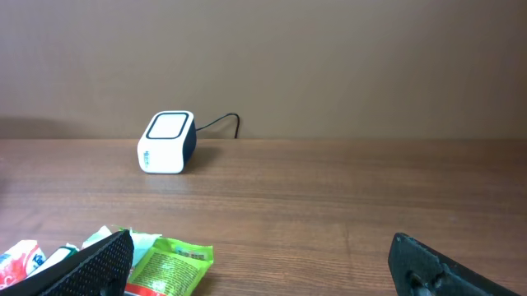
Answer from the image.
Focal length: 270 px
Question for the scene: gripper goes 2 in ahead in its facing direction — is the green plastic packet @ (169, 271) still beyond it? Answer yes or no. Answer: Yes
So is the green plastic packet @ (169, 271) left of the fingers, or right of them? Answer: Left
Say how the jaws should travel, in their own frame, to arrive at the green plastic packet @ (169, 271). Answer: Left by 3.6 in; down by 5.8 in; forward by 4.5 in
